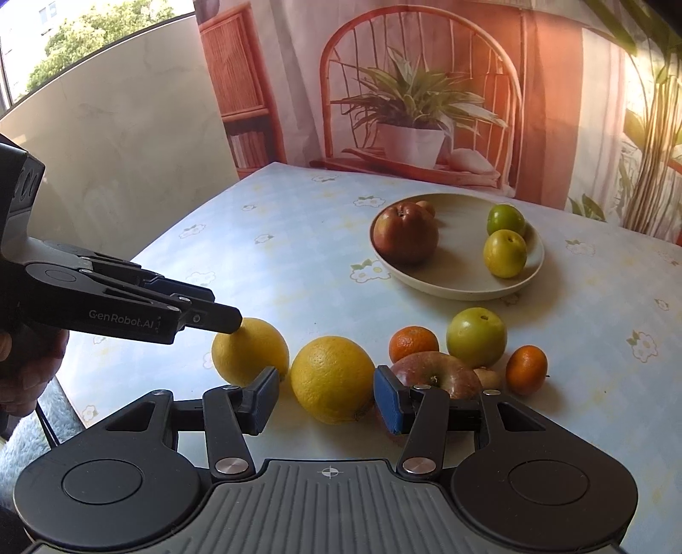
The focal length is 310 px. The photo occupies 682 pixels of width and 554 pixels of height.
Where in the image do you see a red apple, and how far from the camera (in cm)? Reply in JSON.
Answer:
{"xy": [431, 375], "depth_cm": 17.0}

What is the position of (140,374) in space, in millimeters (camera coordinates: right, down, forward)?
(-184, 77, 271)

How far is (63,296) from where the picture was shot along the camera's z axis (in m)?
0.10

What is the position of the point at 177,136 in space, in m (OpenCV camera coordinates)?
(-0.487, -0.526, 0.870)

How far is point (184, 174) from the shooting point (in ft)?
3.14

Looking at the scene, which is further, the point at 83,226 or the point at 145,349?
the point at 83,226

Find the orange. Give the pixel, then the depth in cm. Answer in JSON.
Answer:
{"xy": [333, 377], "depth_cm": 16.0}

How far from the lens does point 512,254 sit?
25.9cm

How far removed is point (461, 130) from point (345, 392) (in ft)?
1.75

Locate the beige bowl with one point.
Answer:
(452, 288)

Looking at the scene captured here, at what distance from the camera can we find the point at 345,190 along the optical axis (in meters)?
0.49

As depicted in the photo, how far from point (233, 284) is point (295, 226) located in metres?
0.13

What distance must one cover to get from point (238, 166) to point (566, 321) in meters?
0.87

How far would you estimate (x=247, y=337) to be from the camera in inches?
8.11

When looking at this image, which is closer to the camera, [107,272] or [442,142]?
[107,272]

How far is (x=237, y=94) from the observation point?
0.66 m

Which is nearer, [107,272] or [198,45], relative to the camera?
[107,272]

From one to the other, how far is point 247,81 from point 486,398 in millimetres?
803

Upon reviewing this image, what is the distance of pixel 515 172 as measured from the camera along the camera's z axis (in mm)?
486

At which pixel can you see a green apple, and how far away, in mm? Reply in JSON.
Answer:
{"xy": [476, 337], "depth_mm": 205}

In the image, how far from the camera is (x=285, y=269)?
35.5 centimetres
